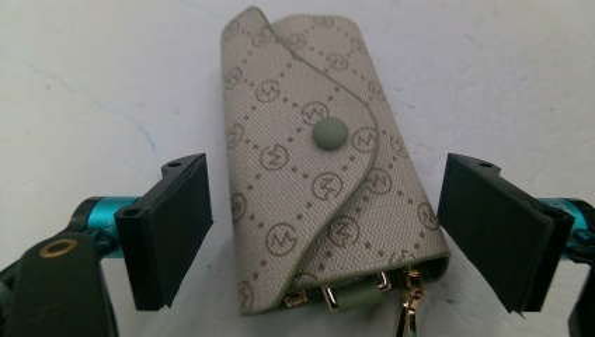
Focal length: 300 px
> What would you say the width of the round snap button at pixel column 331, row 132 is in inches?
I'd estimate 0.4 in.
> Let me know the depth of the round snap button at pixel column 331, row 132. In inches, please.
It's roughly 3.6 in from the lens.
